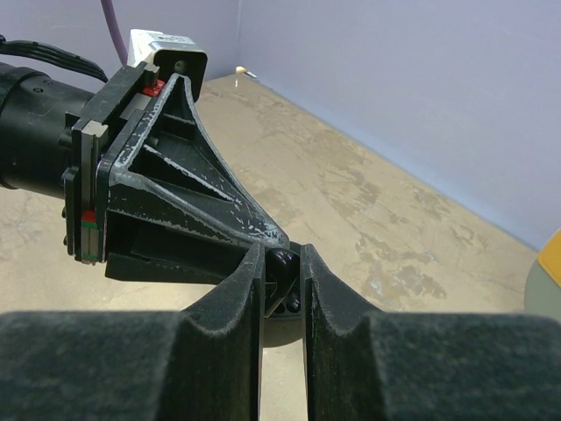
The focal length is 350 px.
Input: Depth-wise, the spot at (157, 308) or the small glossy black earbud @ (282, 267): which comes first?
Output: the small glossy black earbud @ (282, 267)
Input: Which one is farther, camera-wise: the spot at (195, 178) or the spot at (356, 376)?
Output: the spot at (195, 178)
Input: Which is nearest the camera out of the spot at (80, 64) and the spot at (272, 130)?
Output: the spot at (80, 64)
